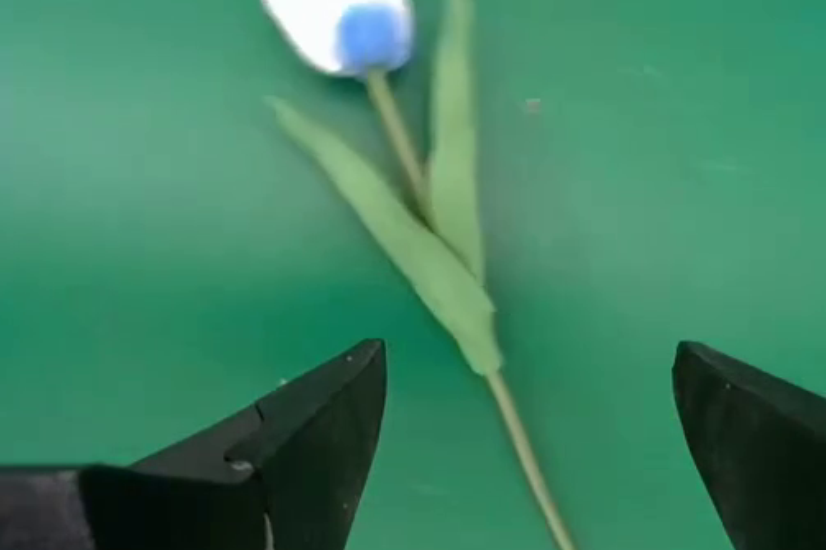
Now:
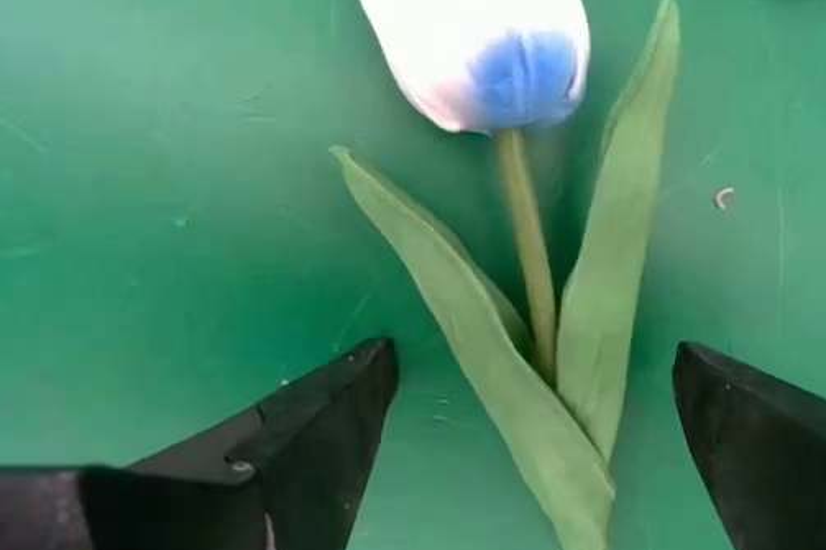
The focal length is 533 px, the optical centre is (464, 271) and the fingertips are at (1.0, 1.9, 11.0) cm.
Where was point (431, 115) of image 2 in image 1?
[319, 67]
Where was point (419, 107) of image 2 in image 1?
[312, 63]
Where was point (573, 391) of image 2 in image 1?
[446, 229]
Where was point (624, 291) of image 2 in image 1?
[463, 160]
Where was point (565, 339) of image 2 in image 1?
[435, 198]
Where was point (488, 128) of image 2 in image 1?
[356, 71]
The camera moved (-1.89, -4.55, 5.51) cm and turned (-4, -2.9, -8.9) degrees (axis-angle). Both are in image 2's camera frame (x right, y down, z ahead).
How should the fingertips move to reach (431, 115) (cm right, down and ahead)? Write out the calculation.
Match in image 1: (319, 67)
Lens distortion: small
With the camera's turn undone = (319, 67) rotated by (4, 2.9, 8.9) degrees = (380, 7)
Shift in y = 7 − 115 = -108 px
Pixels from centre = 7 − 271 = -264 px
Depth = (focal length × move down − pixels from centre × move ahead) ÷ shift = (533 × (-4.55) − (-264) × 5.51) ÷ (-108) = (-2425.15 − (-1454.64)) ÷ (-108) = -970.51 ÷ (-108) = 9.0 cm
Right of the camera = (x − centre x) × depth ÷ focal length = (431 − 464) × 9.0 ÷ 533 = -0.6 cm
Down from the camera = (y − centre y) × depth ÷ focal length = (115 − 271) × 9.0 ÷ 533 = -2.6 cm
Offset = (right, down, depth) − fingertips = (-0.6, -2.6, 9.0) − (1.0, 1.9, 11.0) = (-1.6, -4.5, -2.0) cm
Would the fingertips close on that exact spot? no
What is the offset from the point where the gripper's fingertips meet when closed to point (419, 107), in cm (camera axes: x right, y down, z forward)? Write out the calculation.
Match in image 1: (312, 63)
Lens distortion: small
With the camera's turn undone = (312, 63) rotated by (4, 2.9, 8.9) degrees = (374, 2)
Shift in y = 2 − 107 = -105 px
Pixels from centre = 2 − 271 = -269 px
Depth = (focal length × move down − pixels from centre × move ahead) ÷ shift = (533 × (-4.55) − (-269) × 5.51) ÷ (-105) = (-2425.15 − (-1482.19)) ÷ (-105) = -942.96 ÷ (-105) = 9.0 cm
Right of the camera = (x − centre x) × depth ÷ focal length = (419 − 464) × 9.0 ÷ 533 = -0.8 cm
Down from the camera = (y − centre y) × depth ÷ focal length = (107 − 271) × 9.0 ÷ 533 = -2.8 cm
Offset = (right, down, depth) − fingertips = (-0.8, -2.8, 9.0) − (1.0, 1.9, 11.0) = (-1.8, -4.7, -2.0) cm
Would the fingertips close on that exact spot? no
